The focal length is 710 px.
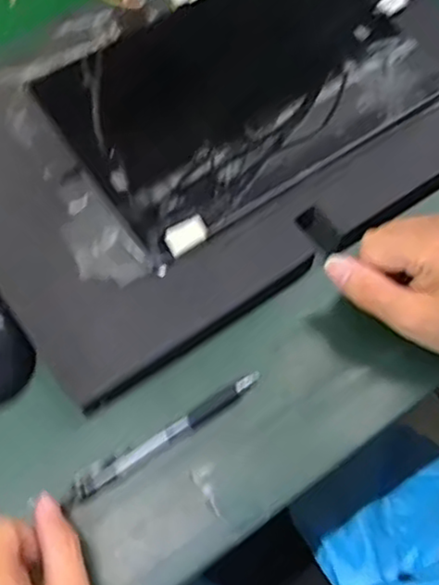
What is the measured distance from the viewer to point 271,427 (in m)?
0.448

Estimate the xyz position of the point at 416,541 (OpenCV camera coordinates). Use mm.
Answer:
(157, 199, 551)

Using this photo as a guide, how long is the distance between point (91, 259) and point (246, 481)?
0.570 ft

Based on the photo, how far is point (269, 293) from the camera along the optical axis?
0.471 meters

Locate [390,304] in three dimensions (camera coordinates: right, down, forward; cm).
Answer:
(10.3, 0.7, 42.6)

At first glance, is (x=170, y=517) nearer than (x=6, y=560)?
No

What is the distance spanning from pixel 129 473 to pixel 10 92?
273 mm

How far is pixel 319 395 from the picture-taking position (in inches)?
17.97

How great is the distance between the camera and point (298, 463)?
17.42 inches

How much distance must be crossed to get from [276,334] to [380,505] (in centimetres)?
21.4

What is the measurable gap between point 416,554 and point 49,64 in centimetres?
45.8

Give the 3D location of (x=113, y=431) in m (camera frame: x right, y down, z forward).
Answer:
(-0.067, 0.089, 0.453)

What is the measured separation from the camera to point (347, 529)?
565 millimetres

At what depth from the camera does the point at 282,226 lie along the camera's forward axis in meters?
0.476

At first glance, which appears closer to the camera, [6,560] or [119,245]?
[6,560]

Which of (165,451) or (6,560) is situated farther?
(165,451)

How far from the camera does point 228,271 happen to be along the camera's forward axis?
18.22 inches

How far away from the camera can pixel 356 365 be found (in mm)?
470

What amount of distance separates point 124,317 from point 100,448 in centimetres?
8.5

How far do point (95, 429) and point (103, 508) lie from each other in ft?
0.162

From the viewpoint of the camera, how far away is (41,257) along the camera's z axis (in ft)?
1.532
